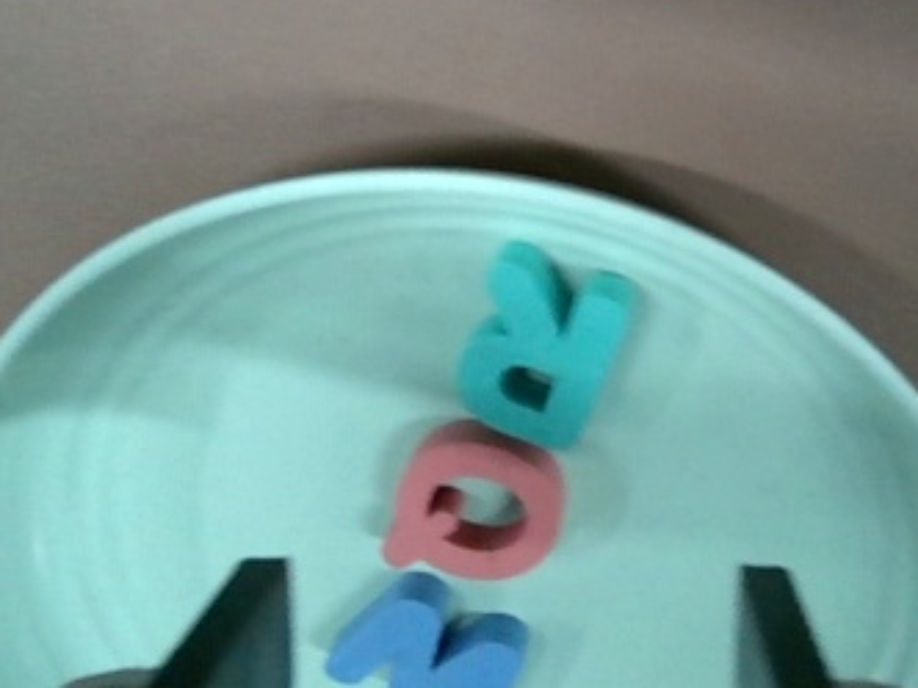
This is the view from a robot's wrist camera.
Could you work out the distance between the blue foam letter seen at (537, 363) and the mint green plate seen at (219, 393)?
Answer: Roughly 6.5 centimeters.
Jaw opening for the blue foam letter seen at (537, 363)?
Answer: Roughly 2.4 centimeters.
